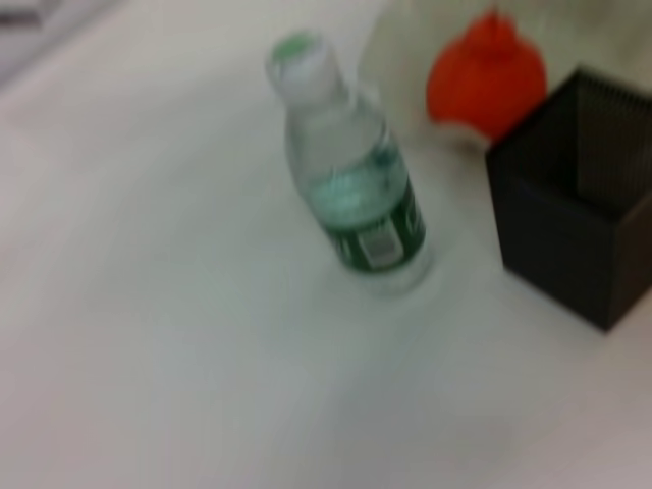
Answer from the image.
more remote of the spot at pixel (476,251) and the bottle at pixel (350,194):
The spot at pixel (476,251).
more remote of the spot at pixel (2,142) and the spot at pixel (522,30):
The spot at pixel (2,142).
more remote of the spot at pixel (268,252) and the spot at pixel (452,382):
The spot at pixel (268,252).
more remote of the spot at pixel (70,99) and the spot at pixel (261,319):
The spot at pixel (70,99).
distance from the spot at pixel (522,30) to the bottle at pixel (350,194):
27.4 cm.
